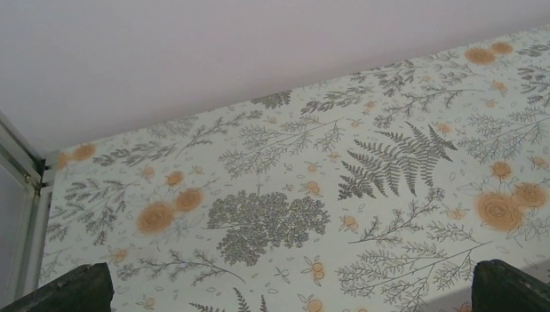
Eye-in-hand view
Please verify whether the lens is less than 30 inches from the spot at (159, 156). (yes/no) Answer: yes
Verify: the spot at (366, 59) has smaller depth from the camera than the spot at (275, 222). (yes/no) Answer: no
depth of the spot at (408, 212) Answer: approx. 15.7 inches
How big is the depth gap between the spot at (54, 97) and the spot at (307, 262)? Answer: approx. 3.9 inches
From the camera, how far is the spot at (131, 150)? Answer: approx. 19.7 inches
